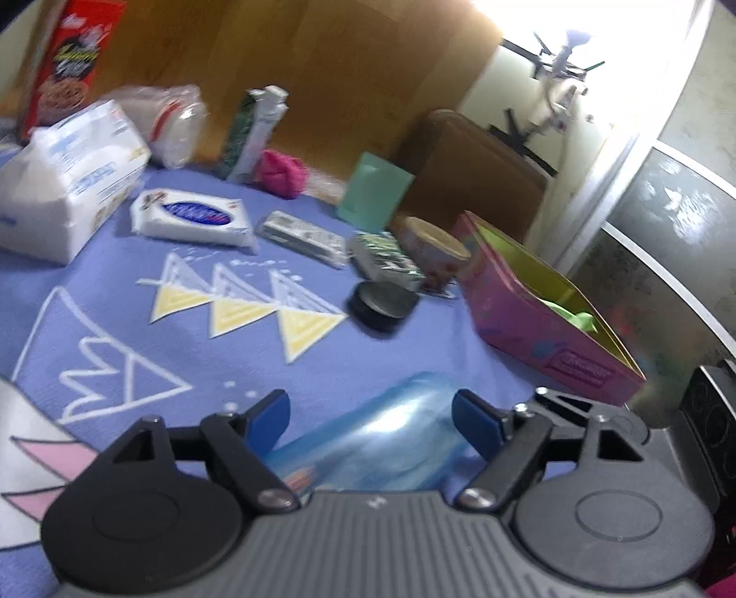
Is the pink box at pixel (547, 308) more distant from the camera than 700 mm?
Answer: no
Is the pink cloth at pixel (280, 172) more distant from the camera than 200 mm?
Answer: yes
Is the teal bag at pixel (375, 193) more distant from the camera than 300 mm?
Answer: yes
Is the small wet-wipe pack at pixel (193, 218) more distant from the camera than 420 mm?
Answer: no
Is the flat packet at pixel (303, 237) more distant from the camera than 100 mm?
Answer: yes
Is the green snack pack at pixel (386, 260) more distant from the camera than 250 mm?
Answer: yes
